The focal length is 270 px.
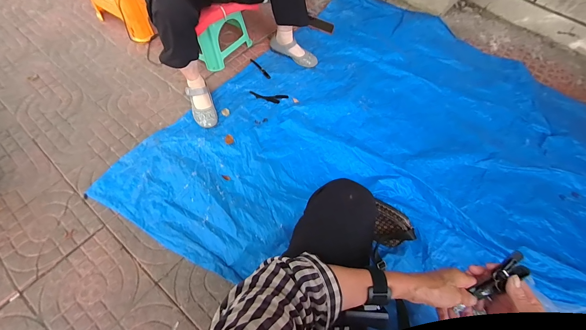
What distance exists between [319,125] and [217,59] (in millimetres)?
501

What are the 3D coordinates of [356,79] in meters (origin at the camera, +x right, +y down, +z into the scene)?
(0.281, -0.379, 1.200)

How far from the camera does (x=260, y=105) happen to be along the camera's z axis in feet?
3.571

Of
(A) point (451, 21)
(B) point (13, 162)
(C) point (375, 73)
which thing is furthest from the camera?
(A) point (451, 21)

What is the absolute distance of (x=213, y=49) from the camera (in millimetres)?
1083

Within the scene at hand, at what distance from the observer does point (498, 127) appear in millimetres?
1098

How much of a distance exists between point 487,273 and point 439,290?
0.093 meters

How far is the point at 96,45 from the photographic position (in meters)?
1.226

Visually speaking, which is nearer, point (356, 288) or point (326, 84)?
point (356, 288)

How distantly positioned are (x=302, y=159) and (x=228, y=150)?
0.270 m

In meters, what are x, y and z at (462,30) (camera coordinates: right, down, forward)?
(0.834, -0.665, 1.338)

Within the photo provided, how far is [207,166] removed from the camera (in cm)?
95.1

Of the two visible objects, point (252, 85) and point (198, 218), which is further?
point (252, 85)

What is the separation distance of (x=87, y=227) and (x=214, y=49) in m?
0.765

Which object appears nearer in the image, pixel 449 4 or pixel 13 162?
pixel 13 162

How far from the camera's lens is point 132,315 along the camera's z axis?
73.5 cm

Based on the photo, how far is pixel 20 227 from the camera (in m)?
0.814

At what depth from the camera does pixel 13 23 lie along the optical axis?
127.4 cm

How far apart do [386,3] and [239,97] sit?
956 millimetres

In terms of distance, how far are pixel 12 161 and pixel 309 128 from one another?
1.037 metres

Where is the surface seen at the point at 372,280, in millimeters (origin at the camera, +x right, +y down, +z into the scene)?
(119, 172, 404)

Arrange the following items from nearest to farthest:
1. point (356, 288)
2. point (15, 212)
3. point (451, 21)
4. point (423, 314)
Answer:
1. point (356, 288)
2. point (423, 314)
3. point (15, 212)
4. point (451, 21)

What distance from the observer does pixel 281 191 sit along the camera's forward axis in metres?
0.942
